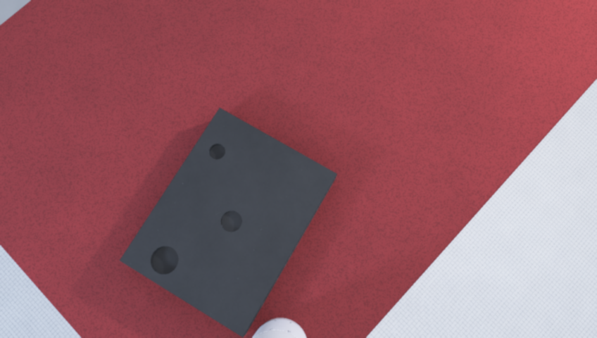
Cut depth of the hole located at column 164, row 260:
0.008 m
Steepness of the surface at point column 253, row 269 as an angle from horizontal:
0 deg
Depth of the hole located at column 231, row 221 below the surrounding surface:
0.004 m
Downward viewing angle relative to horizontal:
77 deg
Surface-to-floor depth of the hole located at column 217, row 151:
0.005 m
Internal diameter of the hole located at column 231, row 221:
0.020 m
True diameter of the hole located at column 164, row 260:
0.025 m
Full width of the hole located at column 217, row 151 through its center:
0.016 m
